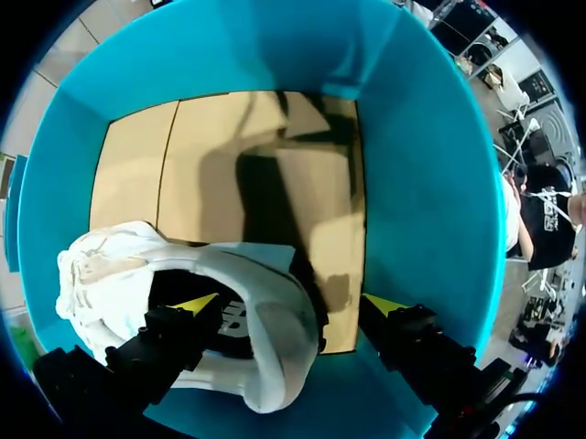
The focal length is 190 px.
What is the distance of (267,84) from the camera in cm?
17.0

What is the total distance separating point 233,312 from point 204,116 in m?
0.20

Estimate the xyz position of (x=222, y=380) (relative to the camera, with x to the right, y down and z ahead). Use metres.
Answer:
(-0.040, 0.089, 0.078)

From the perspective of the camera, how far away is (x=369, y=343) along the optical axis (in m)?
0.14

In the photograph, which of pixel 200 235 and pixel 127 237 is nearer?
pixel 127 237

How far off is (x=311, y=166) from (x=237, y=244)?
0.10m

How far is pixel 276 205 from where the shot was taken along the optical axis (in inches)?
6.88

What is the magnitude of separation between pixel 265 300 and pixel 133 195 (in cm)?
20.5

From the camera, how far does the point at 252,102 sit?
18.0cm

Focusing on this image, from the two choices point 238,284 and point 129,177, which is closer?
point 238,284

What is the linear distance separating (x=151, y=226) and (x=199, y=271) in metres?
0.13

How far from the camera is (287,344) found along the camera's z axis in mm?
65

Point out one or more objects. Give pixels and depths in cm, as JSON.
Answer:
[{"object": "shoe", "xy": [281, 359], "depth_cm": 5.8}]

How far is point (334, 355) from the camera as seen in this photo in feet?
0.54

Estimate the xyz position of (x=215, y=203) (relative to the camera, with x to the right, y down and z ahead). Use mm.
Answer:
(-71, -19, 172)

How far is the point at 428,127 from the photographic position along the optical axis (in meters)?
0.08

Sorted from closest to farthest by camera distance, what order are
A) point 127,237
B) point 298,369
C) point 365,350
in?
point 298,369 → point 127,237 → point 365,350

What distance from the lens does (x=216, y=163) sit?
0.572 ft
